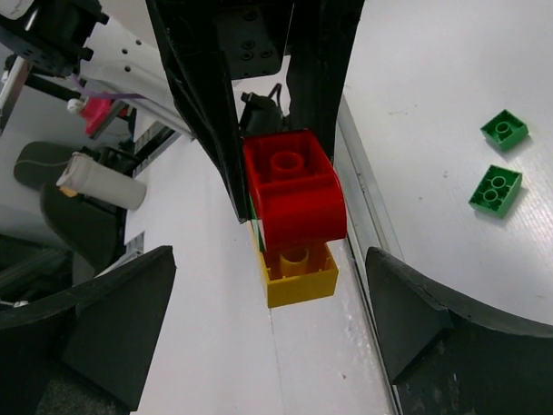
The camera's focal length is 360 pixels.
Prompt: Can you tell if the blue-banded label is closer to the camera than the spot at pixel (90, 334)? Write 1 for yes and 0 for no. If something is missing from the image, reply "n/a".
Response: n/a

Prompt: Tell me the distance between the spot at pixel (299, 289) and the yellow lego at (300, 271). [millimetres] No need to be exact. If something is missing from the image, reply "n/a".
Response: 8

